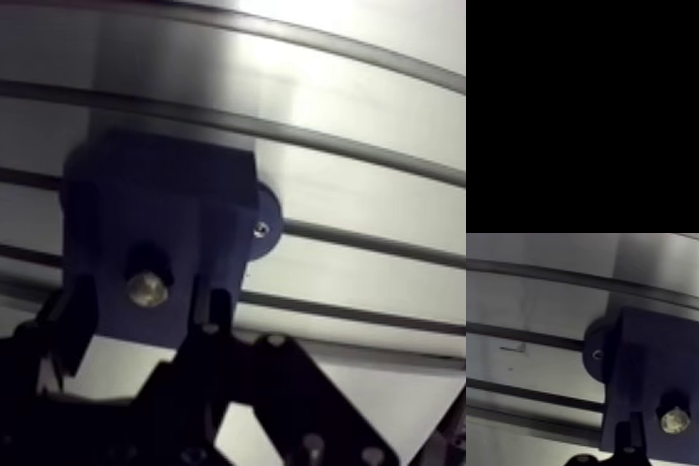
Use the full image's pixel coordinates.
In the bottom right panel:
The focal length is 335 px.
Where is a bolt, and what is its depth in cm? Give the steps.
Location: (672, 419)
Edge pixels: (662, 429), (687, 414)
Size in the image = sqrt((687 - 662)^2 + (429 - 414)^2) = 29 px
Real size: about 1.6 cm
Distance from the camera = focal length * real size / size in the image = 335 * 1.6 / 29 = 18.5 cm
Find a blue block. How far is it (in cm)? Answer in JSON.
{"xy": [675, 363], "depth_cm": 17.3}
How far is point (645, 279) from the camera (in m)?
0.22
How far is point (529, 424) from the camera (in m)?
0.28
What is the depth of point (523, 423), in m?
0.28
